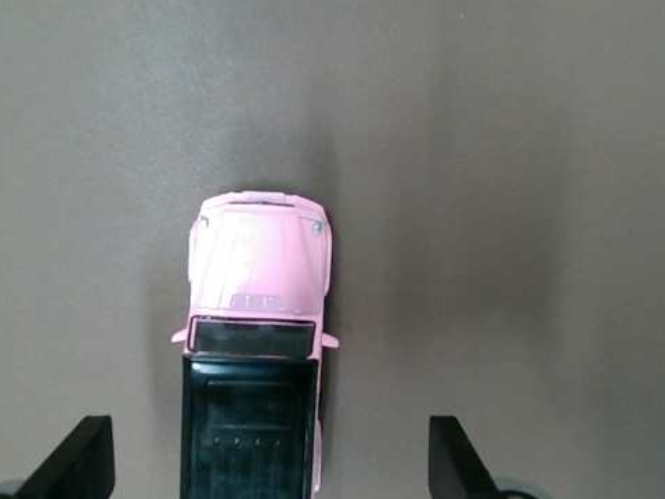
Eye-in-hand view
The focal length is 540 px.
Camera-to-point column 10, row 126 range? Use a full sentence.
The range from the camera to point column 10, row 126 is 19.8 cm.

For this image, determine the depth of point column 639, row 243. Use a full sentence.
The distance between the lens and point column 639, row 243 is 22.1 cm.

Which sits closer to the camera, point column 566, row 266 or the jeep at column 256, row 364, in this frame? Use a full sentence.
Comparing how far point column 566, row 266 and the jeep at column 256, row 364 are from the camera, the nearer is the jeep at column 256, row 364.

